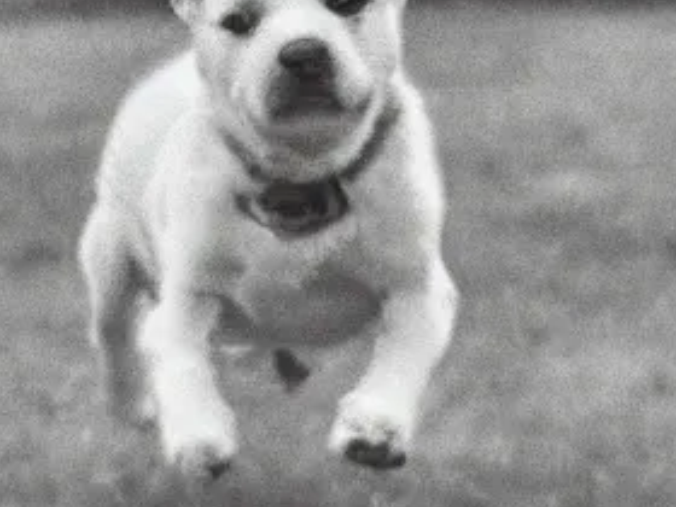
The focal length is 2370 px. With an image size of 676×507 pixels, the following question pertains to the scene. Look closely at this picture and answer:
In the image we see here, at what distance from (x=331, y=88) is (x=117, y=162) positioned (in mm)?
1360

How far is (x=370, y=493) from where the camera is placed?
6513mm

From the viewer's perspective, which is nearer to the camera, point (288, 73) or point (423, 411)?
point (288, 73)

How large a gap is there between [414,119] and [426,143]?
3.0 inches

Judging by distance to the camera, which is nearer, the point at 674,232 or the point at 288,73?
the point at 288,73

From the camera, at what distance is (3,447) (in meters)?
6.98

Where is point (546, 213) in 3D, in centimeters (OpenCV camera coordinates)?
(103, -20, 1190)

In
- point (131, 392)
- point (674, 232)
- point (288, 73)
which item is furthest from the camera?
point (674, 232)

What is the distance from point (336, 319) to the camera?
4519 mm

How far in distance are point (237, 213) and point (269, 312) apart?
0.68 ft

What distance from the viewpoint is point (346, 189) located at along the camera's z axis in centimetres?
436

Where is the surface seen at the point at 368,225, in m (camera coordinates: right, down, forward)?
(0.05, -0.05, 4.35)

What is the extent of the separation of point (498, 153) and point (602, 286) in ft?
12.8

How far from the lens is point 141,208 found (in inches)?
199

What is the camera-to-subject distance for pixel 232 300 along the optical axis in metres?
4.52

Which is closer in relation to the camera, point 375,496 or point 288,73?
point 288,73

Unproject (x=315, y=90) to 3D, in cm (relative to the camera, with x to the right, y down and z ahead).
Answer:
(-4, -27, 394)

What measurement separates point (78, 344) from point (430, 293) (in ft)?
14.9

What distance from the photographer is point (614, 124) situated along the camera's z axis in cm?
1511

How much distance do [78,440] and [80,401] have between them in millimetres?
667

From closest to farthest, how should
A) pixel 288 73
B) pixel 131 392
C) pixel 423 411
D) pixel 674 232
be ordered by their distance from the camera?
pixel 288 73 < pixel 131 392 < pixel 423 411 < pixel 674 232

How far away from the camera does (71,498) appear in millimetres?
6355

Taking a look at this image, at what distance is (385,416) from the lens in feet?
13.0
